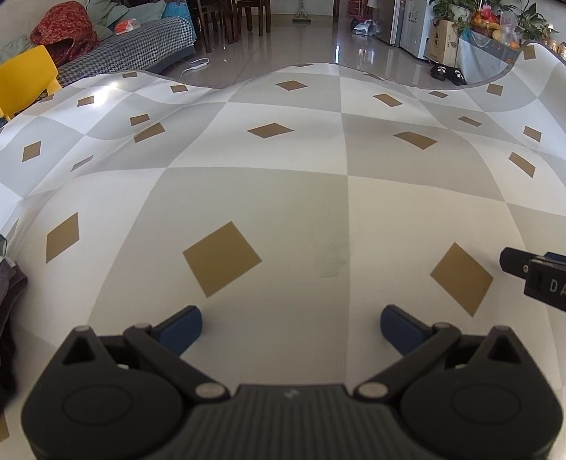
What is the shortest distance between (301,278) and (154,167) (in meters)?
0.194

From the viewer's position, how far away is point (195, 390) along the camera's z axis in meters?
0.058

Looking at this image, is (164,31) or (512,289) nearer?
(512,289)

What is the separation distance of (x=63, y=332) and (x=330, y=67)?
0.658 m

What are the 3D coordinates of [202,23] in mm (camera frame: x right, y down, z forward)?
(-626, -1589, 1603)

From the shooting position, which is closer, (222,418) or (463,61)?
(222,418)

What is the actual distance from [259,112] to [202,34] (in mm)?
2000

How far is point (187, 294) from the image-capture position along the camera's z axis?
0.165 meters

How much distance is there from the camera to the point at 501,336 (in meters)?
0.069

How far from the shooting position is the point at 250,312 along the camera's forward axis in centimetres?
15.7

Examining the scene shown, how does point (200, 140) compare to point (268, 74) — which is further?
point (268, 74)

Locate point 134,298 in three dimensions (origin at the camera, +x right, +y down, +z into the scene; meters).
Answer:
(-0.101, 0.045, 0.163)

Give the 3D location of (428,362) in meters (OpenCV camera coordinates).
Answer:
(0.043, 0.038, 0.066)

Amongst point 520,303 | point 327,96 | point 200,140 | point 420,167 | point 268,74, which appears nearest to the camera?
point 520,303

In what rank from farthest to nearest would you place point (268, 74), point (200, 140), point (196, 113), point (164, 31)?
1. point (164, 31)
2. point (268, 74)
3. point (196, 113)
4. point (200, 140)

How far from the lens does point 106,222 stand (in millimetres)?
211

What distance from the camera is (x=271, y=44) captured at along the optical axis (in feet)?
6.621

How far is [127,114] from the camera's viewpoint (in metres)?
0.516

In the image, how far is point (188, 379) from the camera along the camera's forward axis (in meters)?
0.062

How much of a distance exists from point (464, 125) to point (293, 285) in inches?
17.80

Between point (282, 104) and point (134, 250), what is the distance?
0.301 meters

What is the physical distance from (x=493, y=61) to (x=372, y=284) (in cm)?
180.6

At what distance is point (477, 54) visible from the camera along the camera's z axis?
1.163 meters
